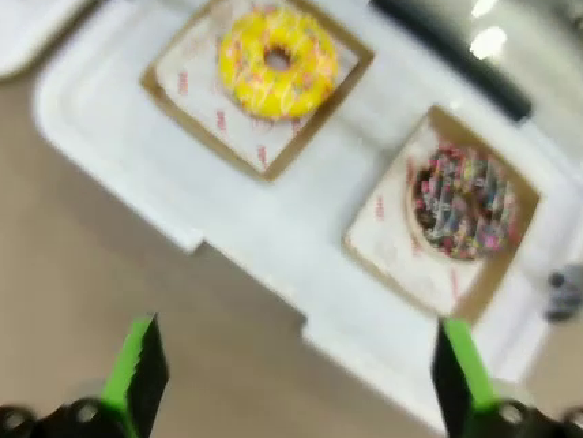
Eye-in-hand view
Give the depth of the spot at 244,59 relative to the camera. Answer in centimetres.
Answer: 36.3
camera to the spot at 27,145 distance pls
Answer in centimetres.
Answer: 36.2
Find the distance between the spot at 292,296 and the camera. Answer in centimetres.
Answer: 37.4
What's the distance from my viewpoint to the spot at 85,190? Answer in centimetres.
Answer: 36.7
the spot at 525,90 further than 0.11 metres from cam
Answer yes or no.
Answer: yes
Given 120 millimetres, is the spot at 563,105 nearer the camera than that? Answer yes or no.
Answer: no
